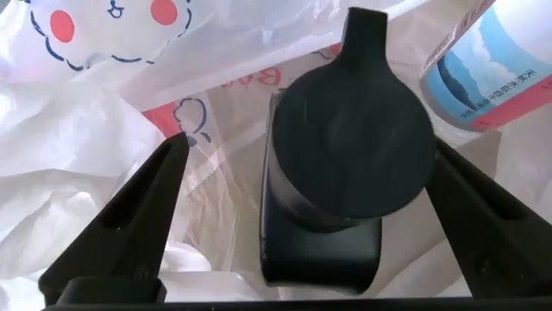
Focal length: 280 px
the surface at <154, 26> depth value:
130 millimeters
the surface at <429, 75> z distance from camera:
152 millimeters
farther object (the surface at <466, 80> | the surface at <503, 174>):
The surface at <503, 174>
